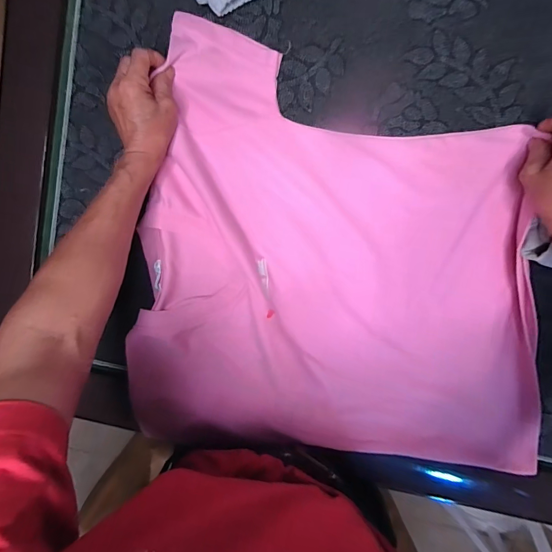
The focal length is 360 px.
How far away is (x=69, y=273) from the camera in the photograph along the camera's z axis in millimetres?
281

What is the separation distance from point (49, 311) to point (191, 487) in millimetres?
173

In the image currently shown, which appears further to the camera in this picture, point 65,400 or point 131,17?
point 131,17

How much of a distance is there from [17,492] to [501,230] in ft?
1.595

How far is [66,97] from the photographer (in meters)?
0.379

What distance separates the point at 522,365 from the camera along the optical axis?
0.452 metres

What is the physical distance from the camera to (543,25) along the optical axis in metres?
0.385

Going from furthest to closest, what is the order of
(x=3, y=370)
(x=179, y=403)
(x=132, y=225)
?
(x=179, y=403) → (x=132, y=225) → (x=3, y=370)

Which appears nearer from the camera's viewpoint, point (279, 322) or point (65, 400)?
point (65, 400)

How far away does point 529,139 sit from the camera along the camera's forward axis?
0.405 m

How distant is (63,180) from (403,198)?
15.63 inches

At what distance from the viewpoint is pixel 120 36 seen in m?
0.370

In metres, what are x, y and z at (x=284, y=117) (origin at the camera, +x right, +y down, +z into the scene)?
(0.008, -0.180, 0.397)

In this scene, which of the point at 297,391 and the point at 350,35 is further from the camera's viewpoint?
the point at 297,391

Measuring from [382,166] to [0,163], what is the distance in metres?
0.457

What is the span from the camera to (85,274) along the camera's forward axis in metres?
0.290

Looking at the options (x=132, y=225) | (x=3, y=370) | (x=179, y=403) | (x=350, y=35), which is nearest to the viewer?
(x=3, y=370)

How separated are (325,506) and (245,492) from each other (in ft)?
0.219

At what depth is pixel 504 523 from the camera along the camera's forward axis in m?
1.188

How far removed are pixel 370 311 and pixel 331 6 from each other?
1.130 feet

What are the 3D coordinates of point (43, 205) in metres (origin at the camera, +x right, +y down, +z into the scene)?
(-0.280, -0.085, 0.400)

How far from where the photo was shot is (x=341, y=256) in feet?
1.427

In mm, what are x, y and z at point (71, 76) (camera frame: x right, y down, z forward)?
(-235, -230, 376)
